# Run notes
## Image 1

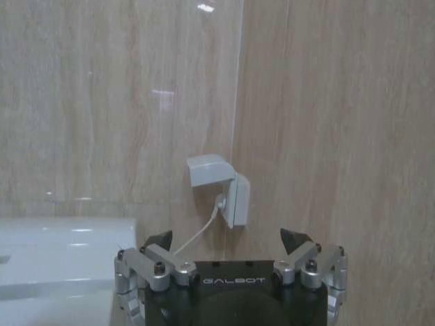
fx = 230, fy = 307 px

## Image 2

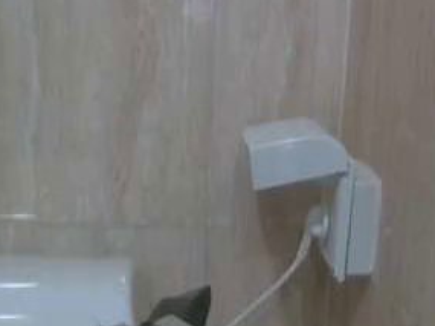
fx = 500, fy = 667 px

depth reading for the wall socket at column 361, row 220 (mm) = 479
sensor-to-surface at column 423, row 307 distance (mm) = 380
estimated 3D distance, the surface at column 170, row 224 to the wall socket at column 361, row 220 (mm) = 213
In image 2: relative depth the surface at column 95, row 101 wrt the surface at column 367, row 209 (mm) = 95
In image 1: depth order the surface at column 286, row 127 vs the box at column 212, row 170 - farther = box at column 212, row 170
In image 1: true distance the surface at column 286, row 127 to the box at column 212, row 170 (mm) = 183
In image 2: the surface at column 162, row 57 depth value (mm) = 543
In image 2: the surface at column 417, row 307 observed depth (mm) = 391
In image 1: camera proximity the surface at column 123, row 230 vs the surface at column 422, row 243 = surface at column 422, row 243
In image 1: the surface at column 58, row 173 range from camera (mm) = 530
